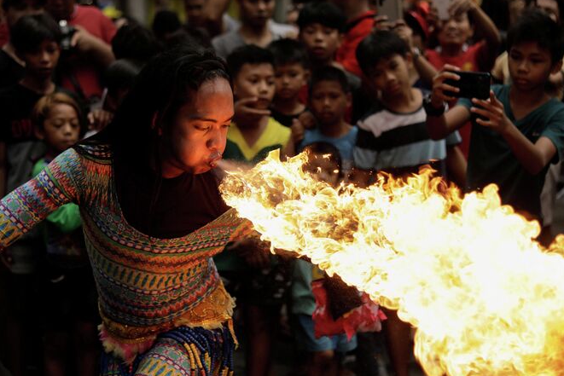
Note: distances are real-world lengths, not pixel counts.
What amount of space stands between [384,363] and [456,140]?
1.47 m

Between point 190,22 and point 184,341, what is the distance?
566 cm

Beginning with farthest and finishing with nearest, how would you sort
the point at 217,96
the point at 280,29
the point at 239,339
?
the point at 280,29, the point at 239,339, the point at 217,96

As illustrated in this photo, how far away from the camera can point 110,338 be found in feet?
11.1

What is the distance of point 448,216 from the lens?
11.0 feet

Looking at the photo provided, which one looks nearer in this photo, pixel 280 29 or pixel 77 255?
pixel 77 255

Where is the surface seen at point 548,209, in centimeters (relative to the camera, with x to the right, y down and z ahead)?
(192, 15, 627)

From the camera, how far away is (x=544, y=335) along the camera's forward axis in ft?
10.4

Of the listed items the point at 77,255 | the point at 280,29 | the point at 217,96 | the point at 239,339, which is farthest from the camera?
the point at 280,29

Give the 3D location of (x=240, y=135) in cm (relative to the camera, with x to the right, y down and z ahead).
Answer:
(-25, -32, 527)

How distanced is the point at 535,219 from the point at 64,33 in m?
3.53

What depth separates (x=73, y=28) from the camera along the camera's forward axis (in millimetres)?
6325

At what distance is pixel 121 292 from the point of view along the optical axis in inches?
127

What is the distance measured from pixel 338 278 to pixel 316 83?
7.07 ft

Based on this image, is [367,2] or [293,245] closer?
[293,245]

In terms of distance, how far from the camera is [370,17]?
6.84m

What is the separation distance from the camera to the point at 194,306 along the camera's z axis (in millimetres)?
3345

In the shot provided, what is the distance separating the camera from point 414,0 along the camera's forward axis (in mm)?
13004

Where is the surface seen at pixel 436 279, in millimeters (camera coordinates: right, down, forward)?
(570, 337, 3208)

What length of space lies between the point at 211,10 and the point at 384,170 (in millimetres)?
2584

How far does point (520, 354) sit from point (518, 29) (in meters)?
2.25

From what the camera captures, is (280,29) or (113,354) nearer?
(113,354)

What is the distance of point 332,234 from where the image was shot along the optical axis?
3.26 meters
